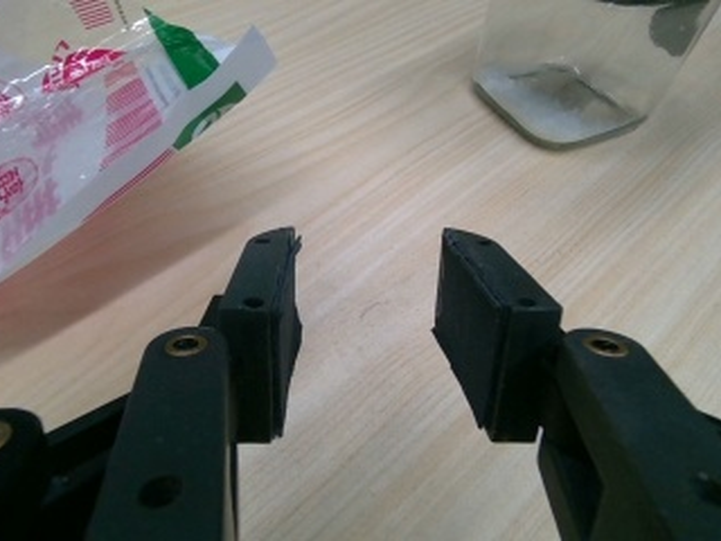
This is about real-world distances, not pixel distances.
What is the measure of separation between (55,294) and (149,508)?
0.478 ft

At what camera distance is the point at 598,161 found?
230mm

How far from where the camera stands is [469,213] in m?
0.202

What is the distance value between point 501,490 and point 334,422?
50 millimetres

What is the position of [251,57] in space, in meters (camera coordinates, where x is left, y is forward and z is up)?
(0.026, 0.113, 0.050)

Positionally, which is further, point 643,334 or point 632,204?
point 632,204

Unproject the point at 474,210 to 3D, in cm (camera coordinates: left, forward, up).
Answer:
(-4.6, 20.3, 2.5)

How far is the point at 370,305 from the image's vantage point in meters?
0.170

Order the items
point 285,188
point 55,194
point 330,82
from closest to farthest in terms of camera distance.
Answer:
point 55,194 → point 285,188 → point 330,82

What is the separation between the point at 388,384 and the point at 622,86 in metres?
0.196

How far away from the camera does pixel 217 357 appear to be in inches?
2.74

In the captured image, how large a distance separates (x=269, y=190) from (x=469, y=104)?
0.118 m

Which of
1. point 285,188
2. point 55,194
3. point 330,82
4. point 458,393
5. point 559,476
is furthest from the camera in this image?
point 330,82

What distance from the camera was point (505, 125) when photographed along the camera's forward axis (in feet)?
0.796

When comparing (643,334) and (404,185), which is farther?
(404,185)

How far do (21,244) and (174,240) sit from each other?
65 mm

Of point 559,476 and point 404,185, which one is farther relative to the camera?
point 404,185

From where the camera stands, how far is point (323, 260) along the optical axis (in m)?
0.181

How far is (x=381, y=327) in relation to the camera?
165 millimetres

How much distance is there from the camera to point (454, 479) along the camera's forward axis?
0.449 ft

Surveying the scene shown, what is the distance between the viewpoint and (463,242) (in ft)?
0.335

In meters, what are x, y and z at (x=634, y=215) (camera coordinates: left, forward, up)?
(-0.114, 0.208, 0.023)

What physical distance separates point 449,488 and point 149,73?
151 millimetres
